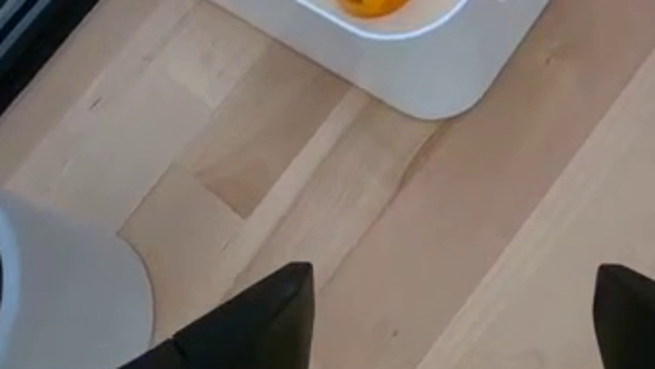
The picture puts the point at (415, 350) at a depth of 23.1cm.
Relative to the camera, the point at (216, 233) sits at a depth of 27.3cm.
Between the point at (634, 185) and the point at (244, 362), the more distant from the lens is the point at (634, 185).
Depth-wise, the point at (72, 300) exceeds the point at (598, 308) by 12.7cm.
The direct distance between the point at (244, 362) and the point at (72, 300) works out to 17.0cm.
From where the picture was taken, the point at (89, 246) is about 25.3cm away.
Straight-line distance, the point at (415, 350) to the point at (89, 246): 13.3cm.
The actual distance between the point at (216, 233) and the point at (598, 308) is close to 19.7cm.
